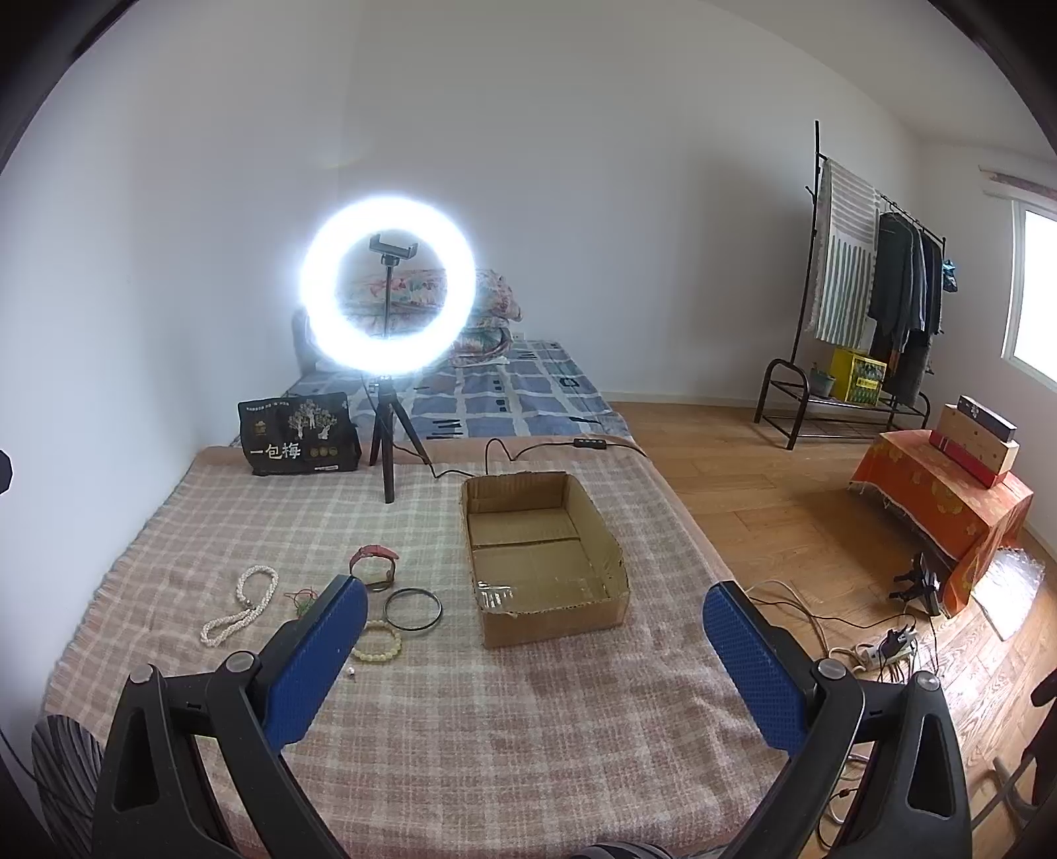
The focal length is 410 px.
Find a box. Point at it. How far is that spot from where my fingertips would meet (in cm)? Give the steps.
Where the fingertips would meet: pixel (534, 571), depth ≈ 12.9 cm
Box: pixel (545, 556), depth ≈ 54.5 cm
Ahead = object depth - fingertip depth = 54.5 - 12.9 = 41.6 cm
Right of the fingertips ≈ 1.9 cm
Down from the fingertips ≈ 9.5 cm
Straight-line distance = sqrt(ahead^2 + right^2 + down^2) = sqrt(41.6^2 + 1.9^2 + 9.5^2) = 42.7 cm
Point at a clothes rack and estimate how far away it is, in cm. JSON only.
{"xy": [805, 398], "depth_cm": 157.5}
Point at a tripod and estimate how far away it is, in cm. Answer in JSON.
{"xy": [390, 407], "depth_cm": 65.0}
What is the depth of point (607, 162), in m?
1.46
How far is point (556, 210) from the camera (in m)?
1.56
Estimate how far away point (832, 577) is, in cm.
93.5
